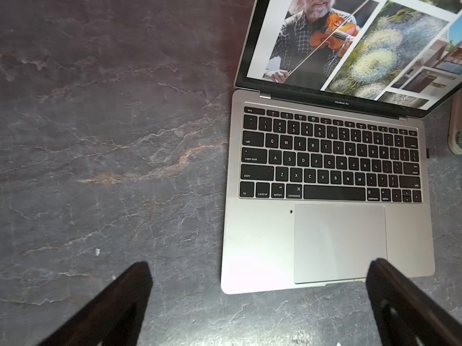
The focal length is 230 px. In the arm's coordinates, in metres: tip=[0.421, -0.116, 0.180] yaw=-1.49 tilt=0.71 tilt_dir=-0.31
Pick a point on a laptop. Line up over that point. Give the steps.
Laptop: pixel (379, 23)
Where the gripper would land: (213, 218)
Offset right in the image ≈ 0.143 m
Offset up in the image ≈ 0.180 m
Image right, in the arm's axes = (cos(yaw), sin(yaw)) = (cos(-1.49), sin(-1.49)) = (0.081, -0.997)
Image up, in the arm's axes = (-sin(yaw), cos(yaw)) = (0.997, 0.081)
Move = offset right * image right + offset up * image up = 0.143 * (0.081, -0.997) + 0.180 * (0.997, 0.081) = (0.191, -0.128) m
Goal = tip + move = (0.421, -0.116) + (0.191, -0.128) = (0.612, -0.244) m
Distance to move = sqrt(0.191^2 + (-0.128)^2) = 0.230 m
Lined up already (within 0.02 m)? 0.230 >= 0.02, so no
